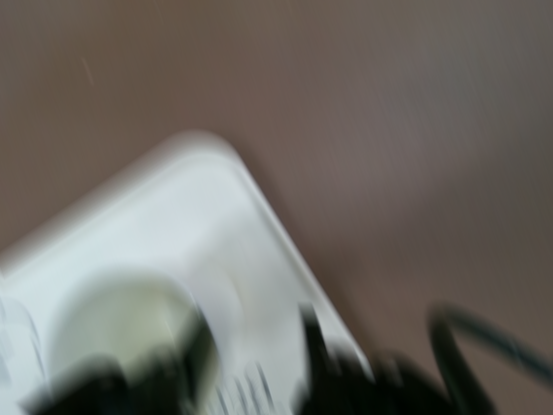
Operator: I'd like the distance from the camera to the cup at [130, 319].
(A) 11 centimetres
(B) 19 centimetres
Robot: B
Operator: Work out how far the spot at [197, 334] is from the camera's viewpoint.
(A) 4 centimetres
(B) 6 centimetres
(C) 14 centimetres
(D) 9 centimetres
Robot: C
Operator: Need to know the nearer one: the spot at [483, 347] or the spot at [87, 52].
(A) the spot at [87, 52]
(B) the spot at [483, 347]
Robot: B
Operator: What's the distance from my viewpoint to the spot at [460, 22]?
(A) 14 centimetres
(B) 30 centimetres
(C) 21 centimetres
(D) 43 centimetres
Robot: C
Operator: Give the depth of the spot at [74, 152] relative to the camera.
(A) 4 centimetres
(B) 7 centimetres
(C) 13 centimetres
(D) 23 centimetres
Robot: D
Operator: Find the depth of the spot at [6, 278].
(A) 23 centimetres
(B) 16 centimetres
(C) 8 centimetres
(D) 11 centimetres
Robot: A
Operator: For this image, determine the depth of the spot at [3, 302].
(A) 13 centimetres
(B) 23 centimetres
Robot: B
